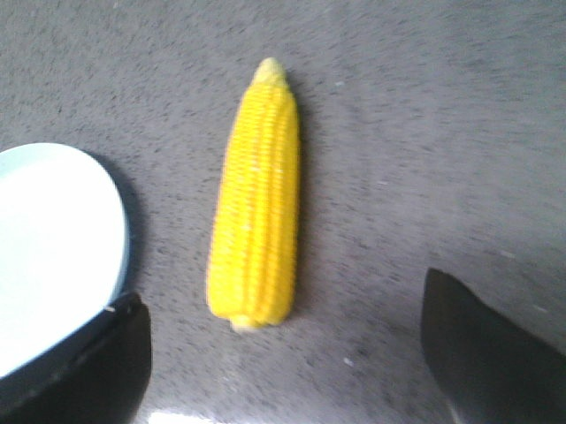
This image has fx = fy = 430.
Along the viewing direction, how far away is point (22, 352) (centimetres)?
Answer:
29.7
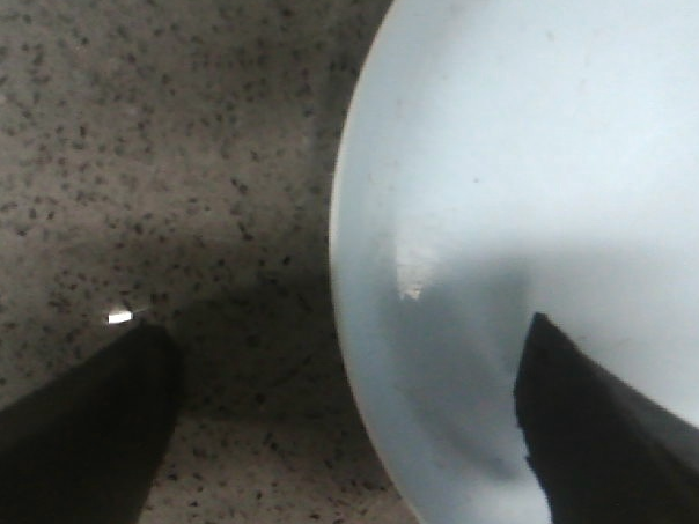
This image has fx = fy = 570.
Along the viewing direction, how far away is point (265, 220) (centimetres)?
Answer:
12.7
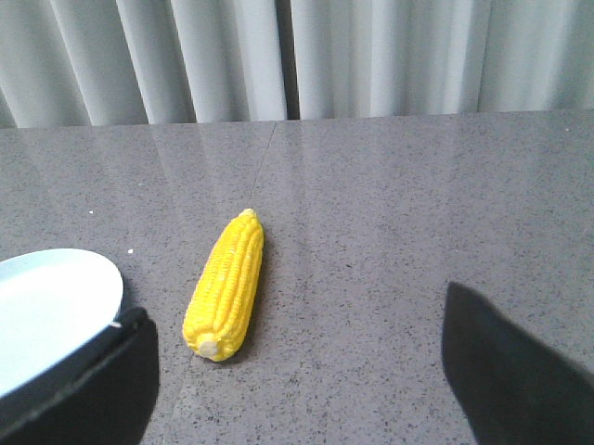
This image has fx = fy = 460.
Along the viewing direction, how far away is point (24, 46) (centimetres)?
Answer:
75.6
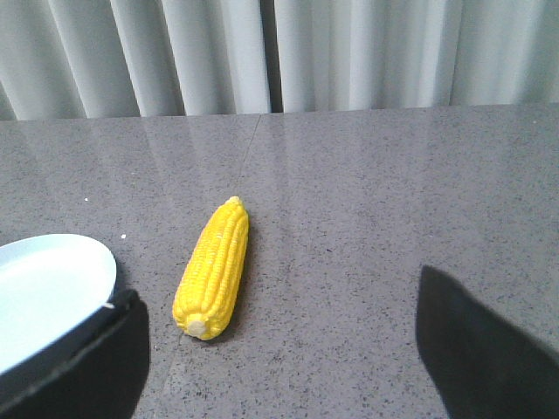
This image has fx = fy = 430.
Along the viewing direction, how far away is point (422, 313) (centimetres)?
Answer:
11.4
